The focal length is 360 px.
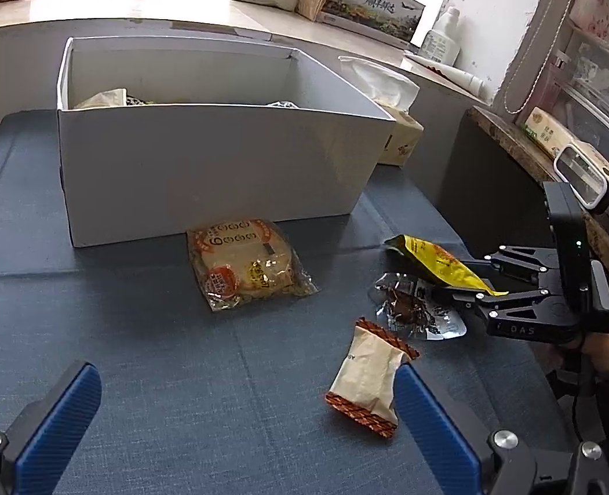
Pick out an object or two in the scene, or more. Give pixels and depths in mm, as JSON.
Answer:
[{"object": "brown packet", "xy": [410, 306], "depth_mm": 302}, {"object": "box", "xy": [222, 161], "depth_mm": 257}, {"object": "yellow pouch", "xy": [442, 259], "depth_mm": 321}]

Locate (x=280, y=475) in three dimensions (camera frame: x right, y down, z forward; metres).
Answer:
(-0.010, 0.137, 0.183)

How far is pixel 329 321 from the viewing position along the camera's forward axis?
0.925 feet

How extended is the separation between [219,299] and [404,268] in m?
0.19

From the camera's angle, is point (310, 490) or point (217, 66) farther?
point (217, 66)

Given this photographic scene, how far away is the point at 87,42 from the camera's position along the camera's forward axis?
28.5 centimetres

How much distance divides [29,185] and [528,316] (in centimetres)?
47.0

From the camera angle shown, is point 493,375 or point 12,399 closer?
point 12,399

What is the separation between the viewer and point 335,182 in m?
0.34

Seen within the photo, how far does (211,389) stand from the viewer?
208 millimetres

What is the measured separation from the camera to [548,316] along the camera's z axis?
23.8 centimetres

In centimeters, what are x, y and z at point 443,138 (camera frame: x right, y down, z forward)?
(31.5, -24.1, 72.7)

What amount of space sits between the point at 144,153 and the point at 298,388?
0.630 ft

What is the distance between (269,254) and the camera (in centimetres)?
28.4

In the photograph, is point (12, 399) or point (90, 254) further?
point (90, 254)

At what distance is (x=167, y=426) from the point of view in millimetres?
180

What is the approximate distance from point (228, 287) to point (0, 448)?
20.8 cm

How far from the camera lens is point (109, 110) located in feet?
0.60
